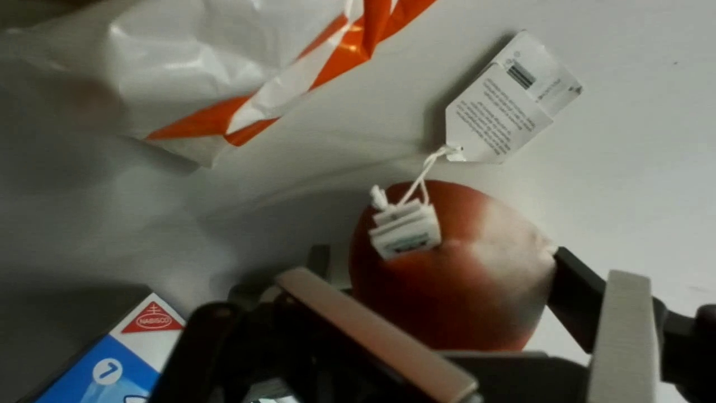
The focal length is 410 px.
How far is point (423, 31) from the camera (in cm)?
15.7
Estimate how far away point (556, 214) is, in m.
0.175
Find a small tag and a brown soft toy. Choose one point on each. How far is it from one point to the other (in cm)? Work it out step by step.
Small tag: at (526, 87), depth ≈ 15.5 cm
Brown soft toy: at (461, 293), depth ≈ 13.1 cm
Offset in the image plane ≈ 7.9 cm
Depth offset = 15.5 - 13.1 = 2.4 cm
Straight-line distance = √(offset in the image plane² + depth offset²) = √(7.9² + 2.4²) = 8.3 cm
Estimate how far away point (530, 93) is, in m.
0.156
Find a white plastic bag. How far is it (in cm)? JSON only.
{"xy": [177, 73], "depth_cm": 8.8}
